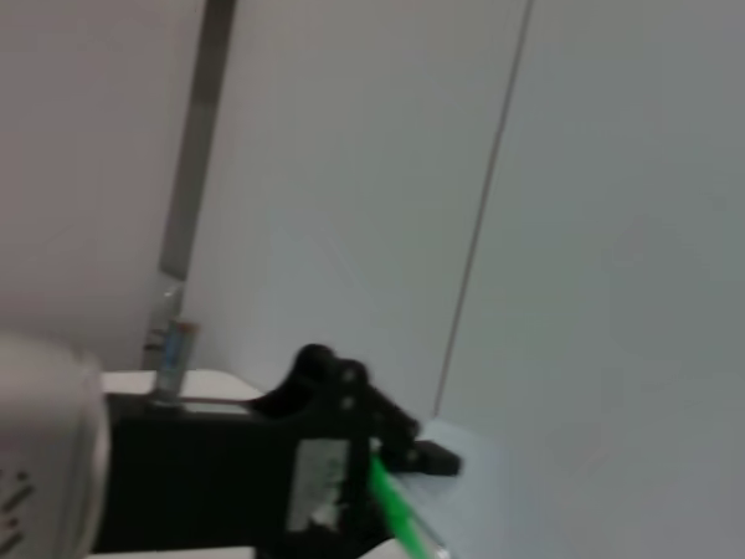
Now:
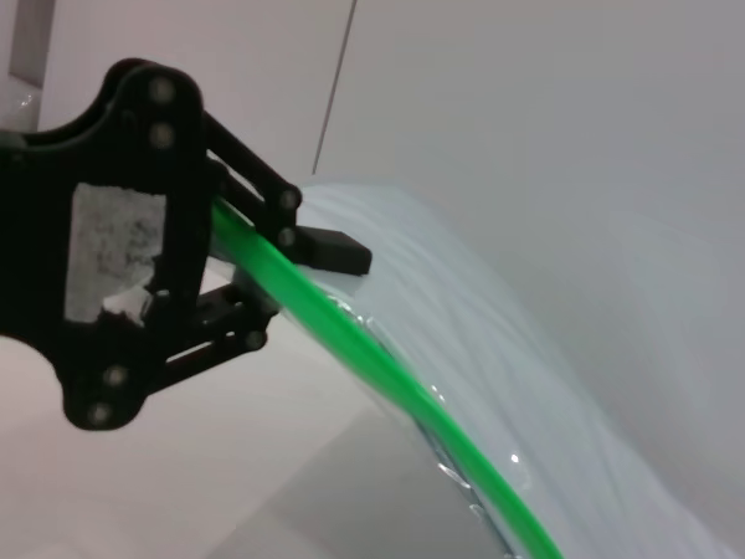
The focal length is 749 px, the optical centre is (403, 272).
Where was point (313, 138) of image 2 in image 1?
[445, 333]
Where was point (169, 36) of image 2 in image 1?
[309, 238]
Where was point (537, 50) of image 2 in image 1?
[663, 263]
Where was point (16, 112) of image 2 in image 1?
[163, 301]
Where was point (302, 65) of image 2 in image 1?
[434, 267]
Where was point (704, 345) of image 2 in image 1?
out of view
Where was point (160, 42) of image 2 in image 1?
[301, 243]
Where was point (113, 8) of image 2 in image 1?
[259, 211]
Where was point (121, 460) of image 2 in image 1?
out of view
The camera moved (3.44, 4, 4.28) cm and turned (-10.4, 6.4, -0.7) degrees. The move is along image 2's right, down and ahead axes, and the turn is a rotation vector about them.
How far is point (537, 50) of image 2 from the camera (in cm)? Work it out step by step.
In image 1: (663, 263)
Lens distortion: small
Without the rotation = (663, 263) rotated by (10.4, -6.4, 0.7) degrees = (577, 130)
Disparity in y = 130 - 50 = 80 px
Pixels from centre = 130 - 272 = -142 px
Depth = (focal length * move down - pixels from centre * move ahead) / disparity = (749 * 4 - (-142) * 4.28) / 80 = (2996 - (-607.76)) / 80 = 3603.76 / 80 = 45.0 cm
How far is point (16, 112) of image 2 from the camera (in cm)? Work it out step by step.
In image 1: (163, 301)
Lens distortion: small
Without the rotation = (163, 301) rotated by (10.4, -6.4, 0.7) degrees = (64, 159)
Disparity in x = 64 - 16 = 48 px
Pixels from centre = 64 - 403 = -339 px
Depth = (focal length * move right - pixels from centre * move ahead) / disparity = (749 * 3.44 - (-339) * 4.28) / 48 = (2576.56 - (-1450.92)) / 48 = 4027.48 / 48 = 83.9 cm
